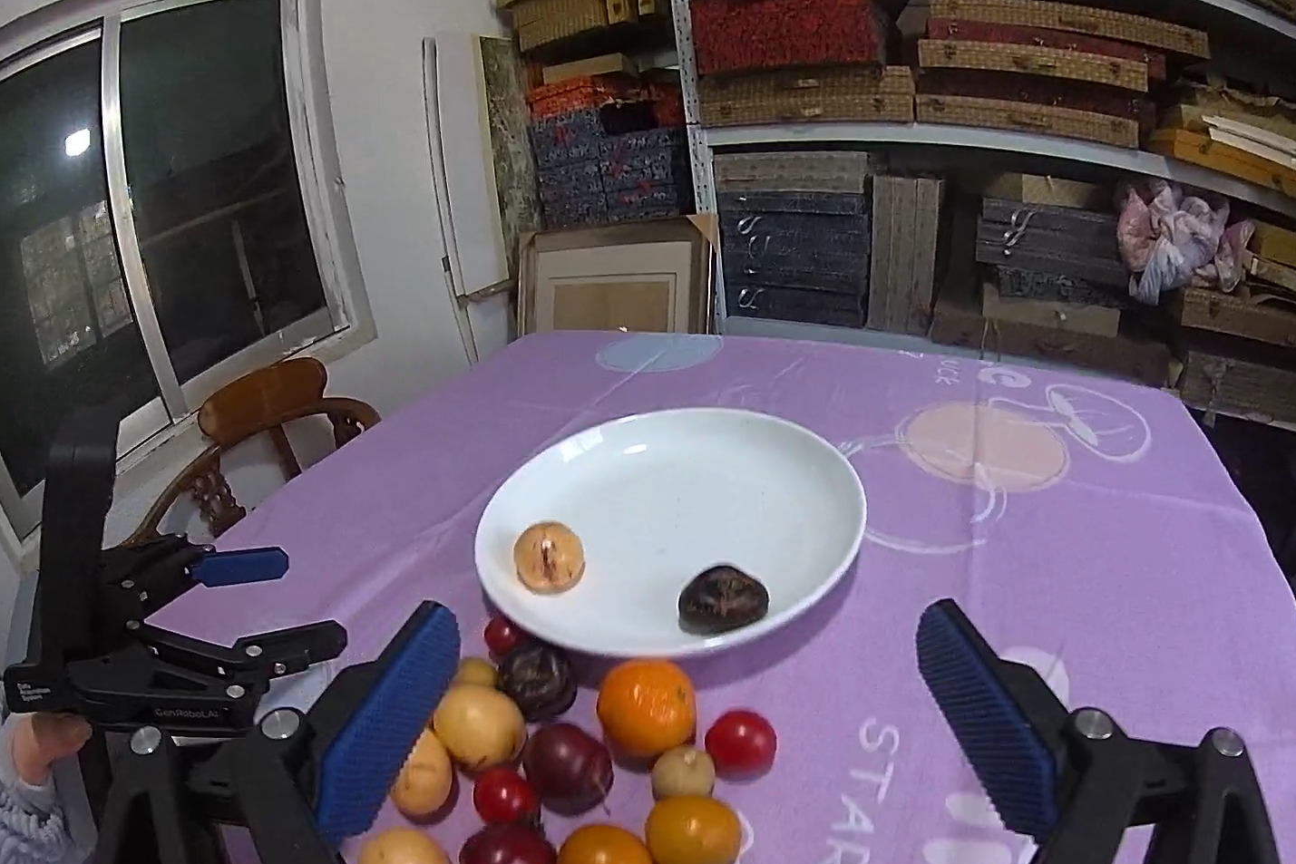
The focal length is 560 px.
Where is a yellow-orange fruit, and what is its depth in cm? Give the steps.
Pixel: (549, 558)
Endpoints: (542, 523), (554, 594)
Apparent span = √((554 − 542)² + (594 − 523)²) = 72 px
True span ≈ 4.6 cm
Distance = focal length × true span ÷ apparent span = 560 × 4.6 ÷ 72 = 35.8 cm
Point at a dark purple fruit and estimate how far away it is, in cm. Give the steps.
Pixel: (724, 598)
Endpoints: (678, 610), (763, 587)
Apparent span = √((763 − 678)² + (610 − 587)²) = 88 px
True span ≈ 4.9 cm
Distance = focal length × true span ÷ apparent span = 560 × 4.9 ÷ 88 = 31.2 cm
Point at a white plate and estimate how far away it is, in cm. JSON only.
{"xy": [696, 471], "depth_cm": 44.9}
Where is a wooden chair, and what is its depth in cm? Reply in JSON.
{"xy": [270, 417], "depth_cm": 91.2}
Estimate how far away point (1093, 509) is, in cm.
35.4
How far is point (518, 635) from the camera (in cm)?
29.9
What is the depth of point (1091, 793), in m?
0.048
